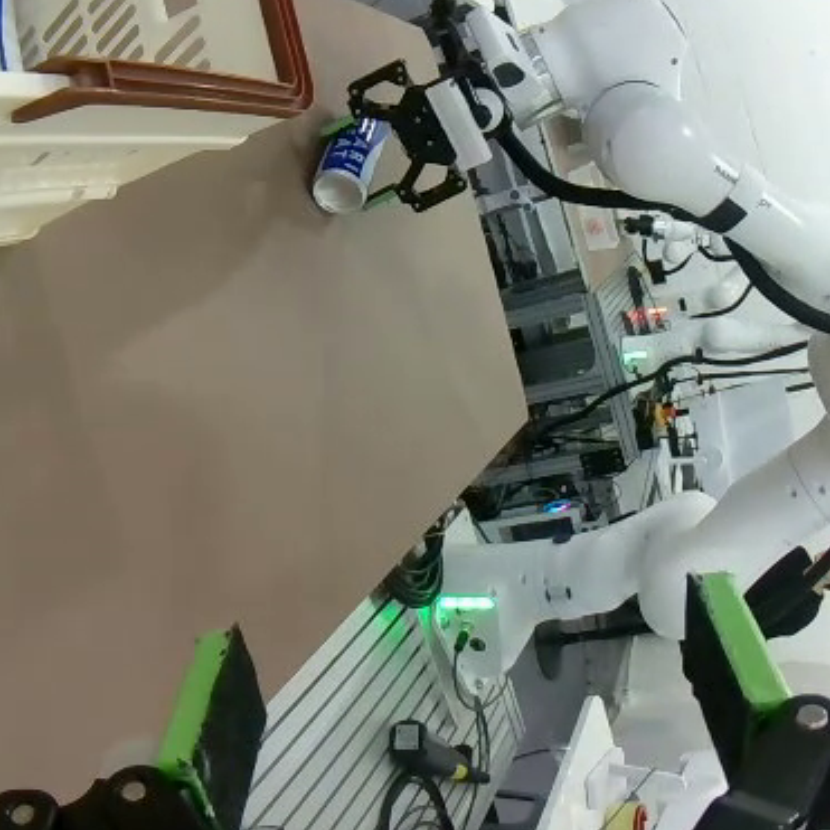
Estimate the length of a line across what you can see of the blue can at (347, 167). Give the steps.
Real span ≈ 9.4 cm
Opposite edges: (333, 210), (364, 119)
Apparent span = √((364 - 333)² + (210 - 119)²) = 96 px
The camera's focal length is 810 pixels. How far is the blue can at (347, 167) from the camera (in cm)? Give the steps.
Depth = focal length · real span / apparent span = 810 · 9.4 / 96 = 79.3 cm
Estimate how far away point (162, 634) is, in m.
0.464
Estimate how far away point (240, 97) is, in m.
0.292
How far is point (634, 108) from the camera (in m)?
0.701
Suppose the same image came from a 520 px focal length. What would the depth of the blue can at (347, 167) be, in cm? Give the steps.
Depth = focal length · real span / apparent span = 520 · 9.4 / 96 = 50.9 cm
